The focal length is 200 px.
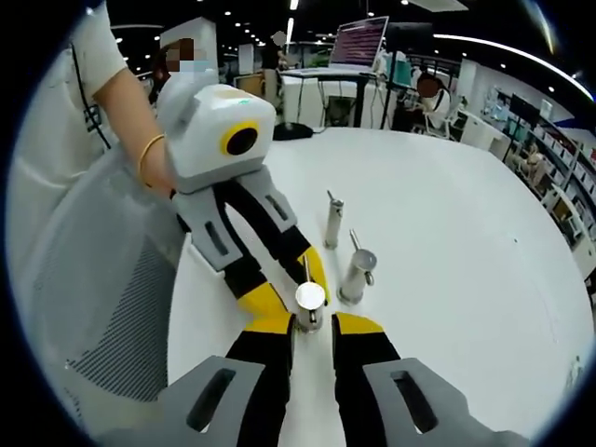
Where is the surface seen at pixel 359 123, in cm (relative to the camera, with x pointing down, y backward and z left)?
(-48.0, -79.8, -23.9)

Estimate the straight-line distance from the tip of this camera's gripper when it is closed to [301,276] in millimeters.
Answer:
38

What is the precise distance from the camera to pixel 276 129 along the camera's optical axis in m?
0.431

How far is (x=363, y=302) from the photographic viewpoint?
184 millimetres

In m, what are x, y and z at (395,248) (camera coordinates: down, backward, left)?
(0.026, -0.230, -0.110)

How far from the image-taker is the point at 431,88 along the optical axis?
1356 mm

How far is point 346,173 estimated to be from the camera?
0.344m

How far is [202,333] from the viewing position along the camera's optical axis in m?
0.153

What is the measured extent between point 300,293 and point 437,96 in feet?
7.595

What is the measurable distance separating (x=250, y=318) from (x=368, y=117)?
2160mm

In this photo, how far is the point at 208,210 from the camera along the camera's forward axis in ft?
0.410

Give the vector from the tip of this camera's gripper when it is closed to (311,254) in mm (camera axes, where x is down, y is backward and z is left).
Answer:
(-40, -32, 1)

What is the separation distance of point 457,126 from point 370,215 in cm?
369.2

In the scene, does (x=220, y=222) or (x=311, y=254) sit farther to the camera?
(x=311, y=254)

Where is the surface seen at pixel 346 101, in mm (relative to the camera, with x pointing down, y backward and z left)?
(-1595, -2111, -494)

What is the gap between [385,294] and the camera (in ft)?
0.618

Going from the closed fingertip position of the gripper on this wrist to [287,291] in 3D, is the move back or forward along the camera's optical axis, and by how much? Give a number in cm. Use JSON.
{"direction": "forward", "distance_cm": 6.6}

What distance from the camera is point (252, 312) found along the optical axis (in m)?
0.118

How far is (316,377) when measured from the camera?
133 mm

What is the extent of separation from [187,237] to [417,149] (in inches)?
22.62

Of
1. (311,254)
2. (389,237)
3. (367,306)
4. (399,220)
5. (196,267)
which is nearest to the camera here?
(311,254)

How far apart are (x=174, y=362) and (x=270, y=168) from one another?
13.30 inches

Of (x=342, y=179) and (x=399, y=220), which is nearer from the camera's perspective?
(x=399, y=220)

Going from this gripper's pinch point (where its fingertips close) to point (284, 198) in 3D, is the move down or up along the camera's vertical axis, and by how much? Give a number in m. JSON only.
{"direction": "up", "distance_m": 0.086}

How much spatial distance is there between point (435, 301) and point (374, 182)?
222 millimetres

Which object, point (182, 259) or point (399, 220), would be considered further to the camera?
point (399, 220)

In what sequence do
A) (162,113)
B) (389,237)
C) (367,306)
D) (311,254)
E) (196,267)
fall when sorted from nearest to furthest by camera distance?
(162,113) < (311,254) < (367,306) < (196,267) < (389,237)
